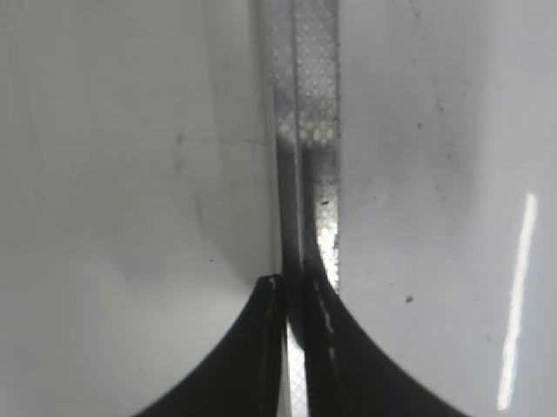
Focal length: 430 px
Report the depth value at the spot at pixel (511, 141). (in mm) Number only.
122
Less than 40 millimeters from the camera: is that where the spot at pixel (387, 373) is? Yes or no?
No.
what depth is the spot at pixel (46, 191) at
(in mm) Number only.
118
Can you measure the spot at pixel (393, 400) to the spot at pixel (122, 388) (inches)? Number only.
4.2
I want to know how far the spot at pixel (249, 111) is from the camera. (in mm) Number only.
109
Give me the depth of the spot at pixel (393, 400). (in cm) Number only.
6.5
